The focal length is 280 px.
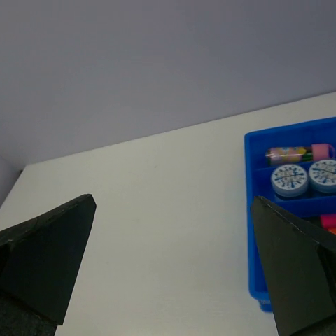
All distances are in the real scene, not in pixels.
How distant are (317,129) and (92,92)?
23.06 inches

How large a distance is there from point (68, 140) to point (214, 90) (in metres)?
0.52

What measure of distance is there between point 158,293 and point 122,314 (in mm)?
77

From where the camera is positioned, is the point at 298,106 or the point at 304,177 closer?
the point at 304,177

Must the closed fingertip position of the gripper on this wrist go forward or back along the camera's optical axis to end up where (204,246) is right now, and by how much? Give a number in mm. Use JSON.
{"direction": "forward", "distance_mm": 397}

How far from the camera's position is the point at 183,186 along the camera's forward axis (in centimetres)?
67.2

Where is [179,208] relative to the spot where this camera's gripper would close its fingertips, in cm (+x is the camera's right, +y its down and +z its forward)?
(2.5, 7.4, 48.3)

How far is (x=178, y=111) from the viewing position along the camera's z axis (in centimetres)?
79.7

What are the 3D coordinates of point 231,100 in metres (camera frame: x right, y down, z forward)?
(0.175, -0.187, 0.750)

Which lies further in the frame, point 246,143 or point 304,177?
point 246,143

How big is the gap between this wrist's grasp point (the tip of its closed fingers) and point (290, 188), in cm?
38.8

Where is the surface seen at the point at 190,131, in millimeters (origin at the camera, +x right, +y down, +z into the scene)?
(65, -105, 797)

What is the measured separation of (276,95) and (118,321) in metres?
0.65

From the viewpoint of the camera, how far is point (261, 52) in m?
0.64

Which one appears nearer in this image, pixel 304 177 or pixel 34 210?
pixel 304 177

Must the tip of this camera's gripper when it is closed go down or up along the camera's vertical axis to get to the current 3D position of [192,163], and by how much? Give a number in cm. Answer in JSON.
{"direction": "up", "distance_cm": 3.0}

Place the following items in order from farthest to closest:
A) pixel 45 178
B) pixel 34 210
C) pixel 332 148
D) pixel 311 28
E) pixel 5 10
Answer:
1. pixel 45 178
2. pixel 34 210
3. pixel 5 10
4. pixel 311 28
5. pixel 332 148

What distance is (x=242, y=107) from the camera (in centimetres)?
76.3

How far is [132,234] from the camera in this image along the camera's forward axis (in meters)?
0.64

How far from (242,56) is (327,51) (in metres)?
0.20

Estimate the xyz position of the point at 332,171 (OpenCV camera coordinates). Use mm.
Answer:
(283, 5, 456)

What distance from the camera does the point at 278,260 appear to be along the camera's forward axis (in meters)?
0.10

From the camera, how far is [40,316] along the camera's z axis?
0.10 meters

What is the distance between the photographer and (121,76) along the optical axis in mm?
734

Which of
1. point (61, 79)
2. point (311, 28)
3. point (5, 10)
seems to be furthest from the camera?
point (61, 79)

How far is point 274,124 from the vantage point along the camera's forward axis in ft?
2.25

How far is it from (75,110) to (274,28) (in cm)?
58.5
